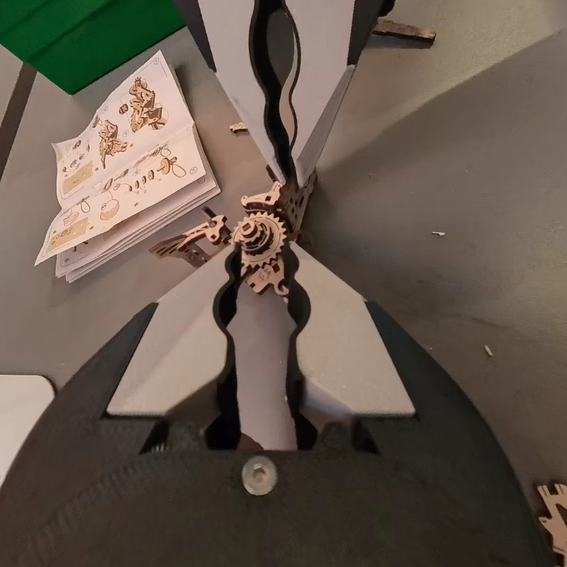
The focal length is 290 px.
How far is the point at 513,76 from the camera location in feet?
0.596

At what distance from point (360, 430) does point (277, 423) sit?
4.56 inches

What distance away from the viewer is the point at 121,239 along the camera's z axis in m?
0.230

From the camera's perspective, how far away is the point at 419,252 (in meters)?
0.171

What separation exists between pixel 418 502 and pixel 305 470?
0.059 feet

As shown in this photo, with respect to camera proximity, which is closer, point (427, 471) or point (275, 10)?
point (427, 471)

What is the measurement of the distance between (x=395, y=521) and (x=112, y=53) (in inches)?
17.58

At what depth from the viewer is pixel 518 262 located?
0.156m

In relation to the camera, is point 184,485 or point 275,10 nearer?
point 184,485

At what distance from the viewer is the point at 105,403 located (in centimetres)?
6.2

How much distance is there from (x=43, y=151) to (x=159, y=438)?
0.418 meters

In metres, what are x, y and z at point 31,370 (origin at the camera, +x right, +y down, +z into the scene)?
(-0.217, 0.074, 0.232)

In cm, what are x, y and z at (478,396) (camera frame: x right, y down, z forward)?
(9.1, 5.3, 14.6)

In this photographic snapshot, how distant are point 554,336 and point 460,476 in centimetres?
12.7

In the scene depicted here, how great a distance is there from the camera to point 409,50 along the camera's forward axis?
20.9cm

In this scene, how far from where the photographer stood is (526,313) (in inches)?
5.88

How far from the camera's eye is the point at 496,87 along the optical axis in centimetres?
18.3

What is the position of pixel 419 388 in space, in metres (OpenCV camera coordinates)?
(0.031, 0.024, 0.071)

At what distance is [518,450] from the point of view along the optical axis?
0.137 metres

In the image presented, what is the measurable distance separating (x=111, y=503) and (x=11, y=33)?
432mm
